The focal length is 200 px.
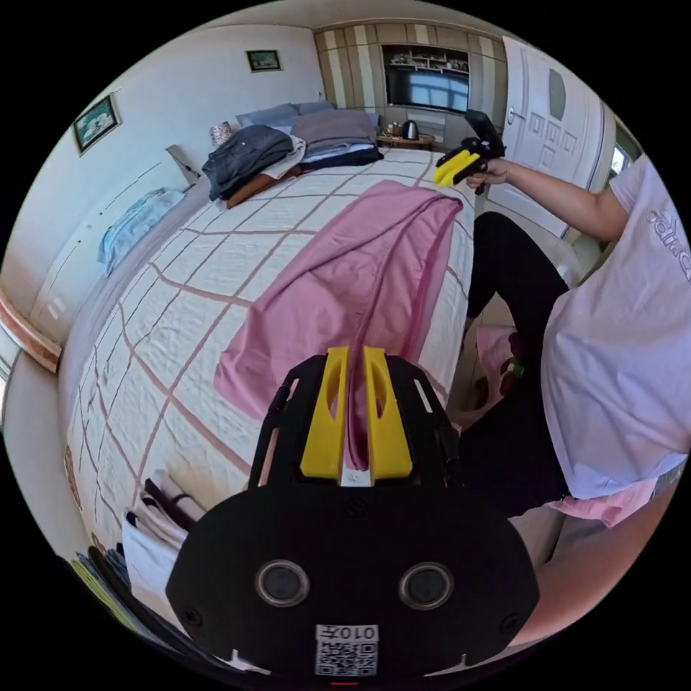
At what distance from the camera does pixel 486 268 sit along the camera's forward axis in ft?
1.67

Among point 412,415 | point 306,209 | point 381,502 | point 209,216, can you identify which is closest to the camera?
point 381,502

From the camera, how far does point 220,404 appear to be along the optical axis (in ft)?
0.77

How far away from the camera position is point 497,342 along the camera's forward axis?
1.684 ft

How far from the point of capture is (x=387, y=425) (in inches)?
3.01

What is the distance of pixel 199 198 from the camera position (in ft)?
2.57

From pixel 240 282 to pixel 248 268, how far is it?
0.119ft

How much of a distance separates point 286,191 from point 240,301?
0.49 m

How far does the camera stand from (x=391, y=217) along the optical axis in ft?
1.12

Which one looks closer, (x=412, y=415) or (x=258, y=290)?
(x=412, y=415)

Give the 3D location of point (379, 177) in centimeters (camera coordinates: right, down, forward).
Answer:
(9.9, -54.9, 48.5)

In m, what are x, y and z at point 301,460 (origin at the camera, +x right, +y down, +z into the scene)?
(-0.016, 0.038, 0.064)

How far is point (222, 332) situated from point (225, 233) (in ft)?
1.23

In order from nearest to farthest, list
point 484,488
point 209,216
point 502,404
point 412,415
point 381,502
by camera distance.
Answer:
point 381,502 < point 412,415 < point 484,488 < point 502,404 < point 209,216

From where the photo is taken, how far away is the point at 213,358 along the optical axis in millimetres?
269

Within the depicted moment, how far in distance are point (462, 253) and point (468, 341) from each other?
66.2 centimetres

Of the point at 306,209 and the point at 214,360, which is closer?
the point at 214,360

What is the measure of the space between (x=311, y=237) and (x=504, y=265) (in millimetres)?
504

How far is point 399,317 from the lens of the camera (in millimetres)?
245

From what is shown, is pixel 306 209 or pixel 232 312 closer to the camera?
pixel 232 312

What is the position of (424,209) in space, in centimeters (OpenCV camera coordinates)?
(16.2, -30.3, 34.6)

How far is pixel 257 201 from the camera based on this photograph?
52.2 cm

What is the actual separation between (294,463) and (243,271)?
0.39 meters
